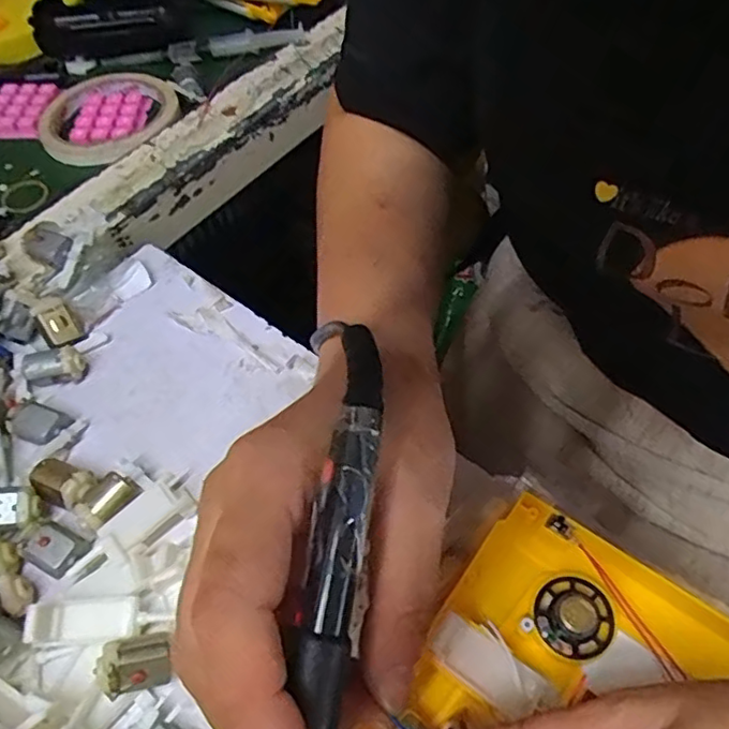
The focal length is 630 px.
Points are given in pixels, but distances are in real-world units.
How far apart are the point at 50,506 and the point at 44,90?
328 mm

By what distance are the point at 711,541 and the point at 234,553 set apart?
301 millimetres

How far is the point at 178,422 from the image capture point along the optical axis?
0.327 metres

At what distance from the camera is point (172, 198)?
16.32 inches

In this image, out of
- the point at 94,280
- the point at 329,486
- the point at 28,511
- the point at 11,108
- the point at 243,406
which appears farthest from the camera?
the point at 11,108

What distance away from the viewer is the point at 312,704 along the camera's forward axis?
0.154m

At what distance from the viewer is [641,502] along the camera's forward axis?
358 millimetres

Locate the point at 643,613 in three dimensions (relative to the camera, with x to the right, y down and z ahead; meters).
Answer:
(0.103, 0.092, 0.232)

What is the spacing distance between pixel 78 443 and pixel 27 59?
34.5cm

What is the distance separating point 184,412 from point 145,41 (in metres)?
0.344

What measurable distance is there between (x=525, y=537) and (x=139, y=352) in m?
0.228

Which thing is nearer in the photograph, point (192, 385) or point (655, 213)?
point (655, 213)

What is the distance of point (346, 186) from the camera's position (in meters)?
0.334

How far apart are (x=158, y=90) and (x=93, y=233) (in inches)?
6.11

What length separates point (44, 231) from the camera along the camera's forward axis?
0.363m

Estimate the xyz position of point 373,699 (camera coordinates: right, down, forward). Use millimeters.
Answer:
(3, 94, 177)

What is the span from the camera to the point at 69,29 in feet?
1.605

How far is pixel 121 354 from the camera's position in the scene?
351 mm

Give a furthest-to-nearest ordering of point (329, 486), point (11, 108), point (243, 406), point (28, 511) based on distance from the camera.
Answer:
point (11, 108), point (243, 406), point (28, 511), point (329, 486)

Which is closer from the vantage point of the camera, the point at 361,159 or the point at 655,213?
the point at 655,213

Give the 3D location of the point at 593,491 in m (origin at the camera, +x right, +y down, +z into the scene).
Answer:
(0.137, 0.076, 0.376)

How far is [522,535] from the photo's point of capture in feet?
0.805

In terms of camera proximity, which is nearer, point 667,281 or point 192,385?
point 667,281
